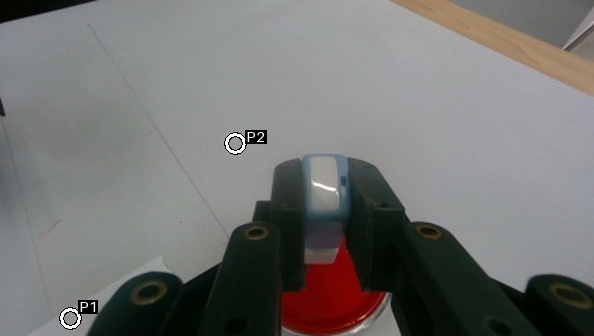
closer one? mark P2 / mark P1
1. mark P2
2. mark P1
2.
